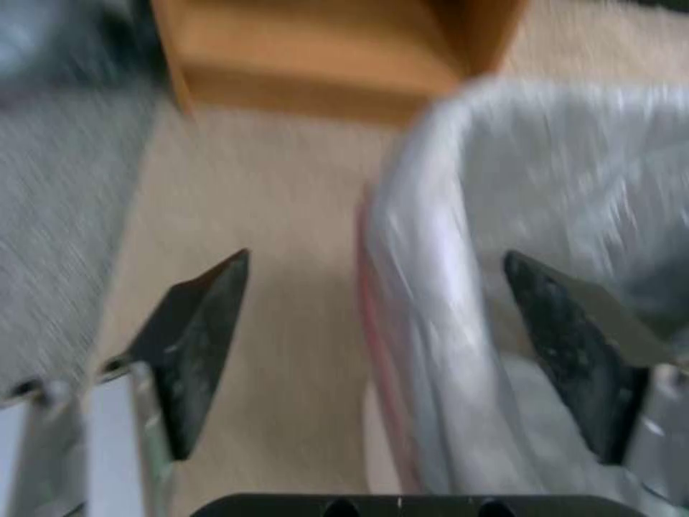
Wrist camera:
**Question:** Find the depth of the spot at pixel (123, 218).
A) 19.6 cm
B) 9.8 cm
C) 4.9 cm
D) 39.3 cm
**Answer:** D

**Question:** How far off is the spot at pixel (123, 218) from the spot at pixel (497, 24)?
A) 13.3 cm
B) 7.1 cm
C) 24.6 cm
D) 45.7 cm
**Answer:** D

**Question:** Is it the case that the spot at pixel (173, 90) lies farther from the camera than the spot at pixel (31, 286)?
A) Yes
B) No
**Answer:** A

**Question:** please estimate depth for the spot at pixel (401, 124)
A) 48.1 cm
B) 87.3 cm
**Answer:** A

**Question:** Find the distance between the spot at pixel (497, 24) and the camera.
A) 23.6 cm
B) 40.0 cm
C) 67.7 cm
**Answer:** B

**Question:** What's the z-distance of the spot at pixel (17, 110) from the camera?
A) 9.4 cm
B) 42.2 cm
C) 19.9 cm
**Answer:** B

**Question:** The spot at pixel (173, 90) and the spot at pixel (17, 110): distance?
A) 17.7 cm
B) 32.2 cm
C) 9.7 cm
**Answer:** A

